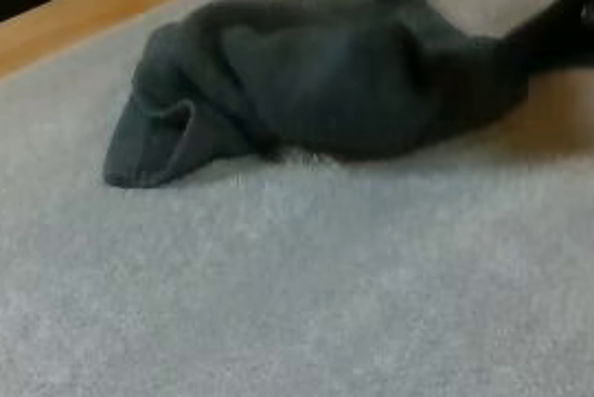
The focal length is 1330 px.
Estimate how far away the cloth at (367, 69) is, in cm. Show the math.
Real size: about 18.7 cm
Opposite edges: (129, 101), (498, 52)
Size in the image = sqrt((498 - 129)^2 + (101 - 52)^2) = 372 px
Distance from the camera = focal length * real size / size in the image = 1330 * 18.7 / 372 = 66.9 cm
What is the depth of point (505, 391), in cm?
55.6
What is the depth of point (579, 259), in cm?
62.0
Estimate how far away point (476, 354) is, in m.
0.572
